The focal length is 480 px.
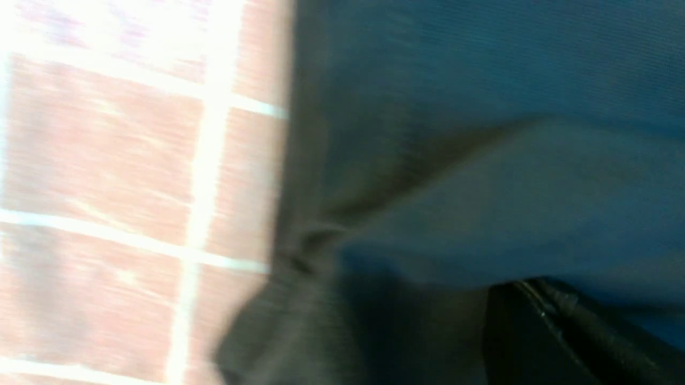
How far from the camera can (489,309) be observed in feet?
0.372

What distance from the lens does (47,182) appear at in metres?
0.112

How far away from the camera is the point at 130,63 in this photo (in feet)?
0.356

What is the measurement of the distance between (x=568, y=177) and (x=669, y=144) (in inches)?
0.93

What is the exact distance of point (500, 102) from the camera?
115 mm

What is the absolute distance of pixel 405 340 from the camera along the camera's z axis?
5.03 inches

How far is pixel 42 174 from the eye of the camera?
111 millimetres

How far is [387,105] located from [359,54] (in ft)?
0.045

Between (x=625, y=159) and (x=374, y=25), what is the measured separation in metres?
0.066

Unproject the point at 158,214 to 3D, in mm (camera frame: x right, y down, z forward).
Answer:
(-45, 4, 116)

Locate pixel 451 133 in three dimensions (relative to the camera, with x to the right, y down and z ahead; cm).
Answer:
(2.6, -1.5, 11.7)

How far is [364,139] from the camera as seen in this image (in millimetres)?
118

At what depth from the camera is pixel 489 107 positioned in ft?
0.378

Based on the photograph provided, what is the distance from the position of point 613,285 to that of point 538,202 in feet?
0.095

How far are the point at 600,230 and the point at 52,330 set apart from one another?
0.440ft

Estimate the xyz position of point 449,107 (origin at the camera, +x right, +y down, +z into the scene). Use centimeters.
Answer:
(2.5, -2.2, 11.6)

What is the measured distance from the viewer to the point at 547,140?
113mm
